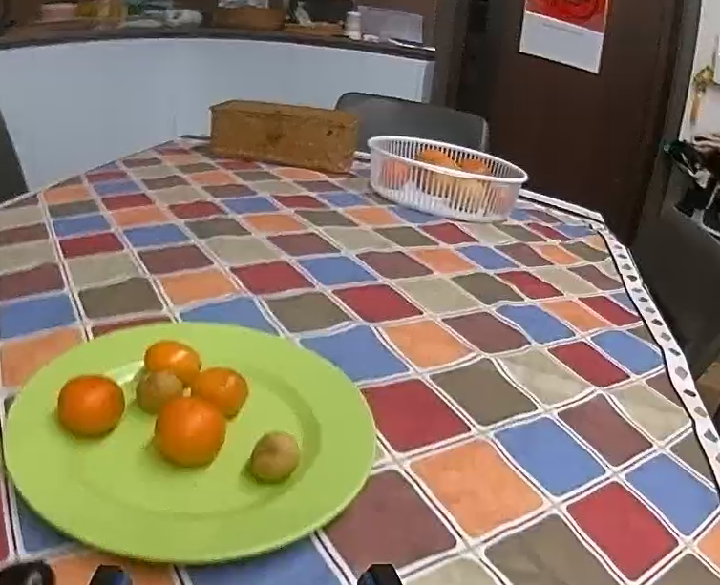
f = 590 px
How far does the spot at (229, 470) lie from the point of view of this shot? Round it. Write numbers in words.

Thirty-one centimetres.

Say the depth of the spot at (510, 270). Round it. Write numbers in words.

Seventy-one centimetres.

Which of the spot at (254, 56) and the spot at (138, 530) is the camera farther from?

The spot at (254, 56).

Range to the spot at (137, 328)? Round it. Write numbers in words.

Forty-one centimetres.

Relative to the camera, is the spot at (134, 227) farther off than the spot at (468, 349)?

Yes.

